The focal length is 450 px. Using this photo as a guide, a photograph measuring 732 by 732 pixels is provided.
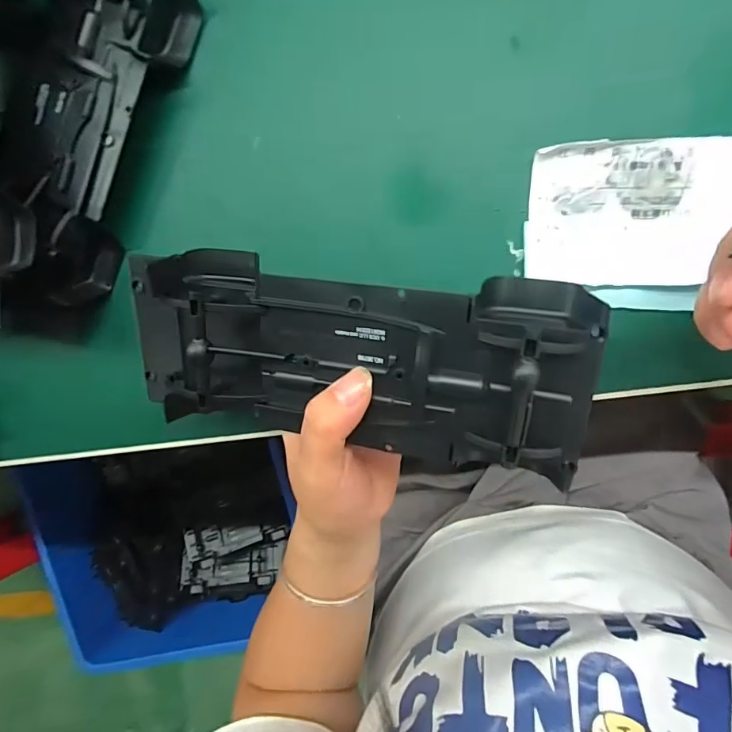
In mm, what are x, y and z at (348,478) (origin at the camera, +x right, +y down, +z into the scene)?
(-7, 48, 194)

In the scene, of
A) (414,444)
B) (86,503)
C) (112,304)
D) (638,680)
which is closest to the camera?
(414,444)

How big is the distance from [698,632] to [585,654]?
0.191 ft

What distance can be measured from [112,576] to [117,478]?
0.192m

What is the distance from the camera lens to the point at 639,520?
1.168ft

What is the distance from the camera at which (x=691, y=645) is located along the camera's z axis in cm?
20.9

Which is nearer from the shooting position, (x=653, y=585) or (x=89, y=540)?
(x=653, y=585)

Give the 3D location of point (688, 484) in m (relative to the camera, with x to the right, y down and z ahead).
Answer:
(0.263, 0.097, 0.370)

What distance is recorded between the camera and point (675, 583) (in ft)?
1.010

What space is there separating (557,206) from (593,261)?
32 millimetres

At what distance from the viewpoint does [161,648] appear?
0.893m

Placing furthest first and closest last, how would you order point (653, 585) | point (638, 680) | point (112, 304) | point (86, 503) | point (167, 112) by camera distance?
point (86, 503) > point (653, 585) > point (112, 304) > point (167, 112) > point (638, 680)

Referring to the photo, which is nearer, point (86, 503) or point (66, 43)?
point (66, 43)

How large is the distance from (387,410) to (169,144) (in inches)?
7.17

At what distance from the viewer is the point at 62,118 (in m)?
0.226

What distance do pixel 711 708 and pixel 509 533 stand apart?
0.518ft

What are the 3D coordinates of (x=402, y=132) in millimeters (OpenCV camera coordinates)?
(19, -120, 233)

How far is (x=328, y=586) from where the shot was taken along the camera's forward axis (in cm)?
24.9

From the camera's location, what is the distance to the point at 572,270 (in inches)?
8.67

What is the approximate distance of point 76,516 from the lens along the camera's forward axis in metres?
0.815

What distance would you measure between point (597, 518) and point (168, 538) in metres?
0.756

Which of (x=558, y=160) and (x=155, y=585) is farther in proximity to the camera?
(x=155, y=585)

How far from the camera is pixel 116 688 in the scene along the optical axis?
169.7 cm
